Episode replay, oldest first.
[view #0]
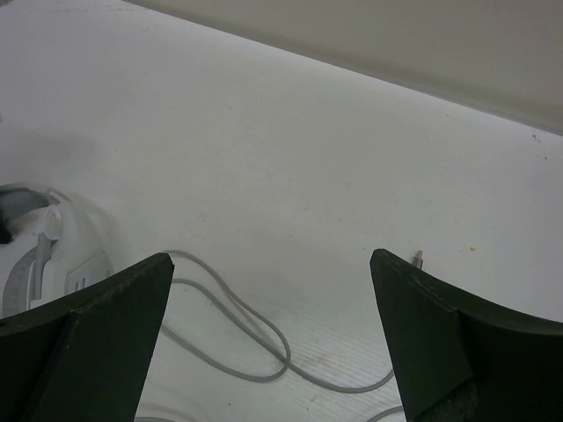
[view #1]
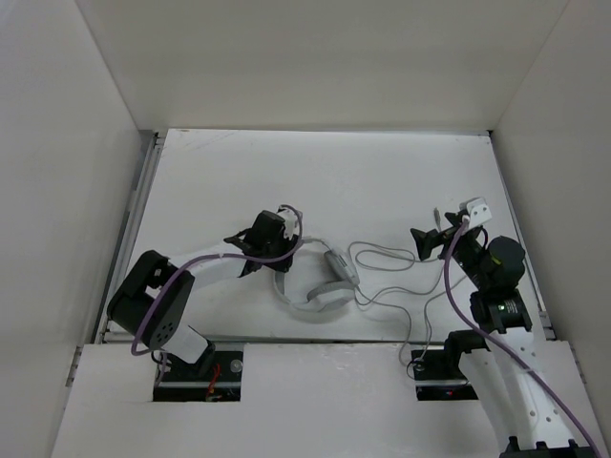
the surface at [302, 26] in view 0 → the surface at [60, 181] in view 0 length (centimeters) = 45.7
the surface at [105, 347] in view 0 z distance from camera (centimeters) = 9.4
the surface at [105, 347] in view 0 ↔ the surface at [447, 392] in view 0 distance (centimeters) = 8.9
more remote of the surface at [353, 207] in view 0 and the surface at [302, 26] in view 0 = surface at [302, 26] in view 0
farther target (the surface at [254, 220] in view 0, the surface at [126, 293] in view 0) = surface at [254, 220] in view 0
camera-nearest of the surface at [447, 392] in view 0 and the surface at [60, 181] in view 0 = surface at [447, 392] in view 0
